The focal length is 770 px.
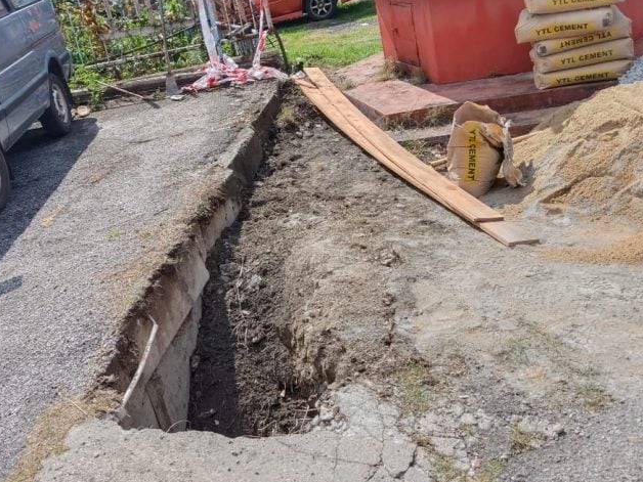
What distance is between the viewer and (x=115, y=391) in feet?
12.3

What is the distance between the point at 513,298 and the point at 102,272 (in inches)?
97.7

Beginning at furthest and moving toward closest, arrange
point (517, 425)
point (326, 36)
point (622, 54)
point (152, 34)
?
point (326, 36) → point (152, 34) → point (622, 54) → point (517, 425)

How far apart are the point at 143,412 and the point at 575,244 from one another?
3083mm

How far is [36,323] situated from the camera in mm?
4315

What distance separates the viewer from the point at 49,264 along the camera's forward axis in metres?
5.03

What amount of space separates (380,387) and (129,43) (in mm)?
7911

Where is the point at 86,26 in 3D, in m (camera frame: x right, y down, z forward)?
(-3.24, -2.96, 10.34)

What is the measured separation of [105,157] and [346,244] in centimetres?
294

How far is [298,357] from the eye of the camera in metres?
4.69

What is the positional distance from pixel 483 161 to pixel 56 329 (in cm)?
390

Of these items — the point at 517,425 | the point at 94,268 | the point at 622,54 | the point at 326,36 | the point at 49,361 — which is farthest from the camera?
the point at 326,36

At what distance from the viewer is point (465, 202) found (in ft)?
19.4

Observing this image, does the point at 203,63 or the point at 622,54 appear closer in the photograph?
the point at 622,54

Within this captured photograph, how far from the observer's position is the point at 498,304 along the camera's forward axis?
4261mm

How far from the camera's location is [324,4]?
16143 mm

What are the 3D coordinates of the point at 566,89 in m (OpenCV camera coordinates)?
(2.47, -1.53, 7.86)

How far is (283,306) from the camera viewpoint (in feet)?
17.0

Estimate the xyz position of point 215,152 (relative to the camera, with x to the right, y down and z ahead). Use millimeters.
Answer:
(-942, -782, 6762)

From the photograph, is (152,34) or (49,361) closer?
(49,361)

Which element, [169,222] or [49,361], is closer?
[49,361]

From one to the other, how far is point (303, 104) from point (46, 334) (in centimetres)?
514

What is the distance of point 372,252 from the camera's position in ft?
16.9
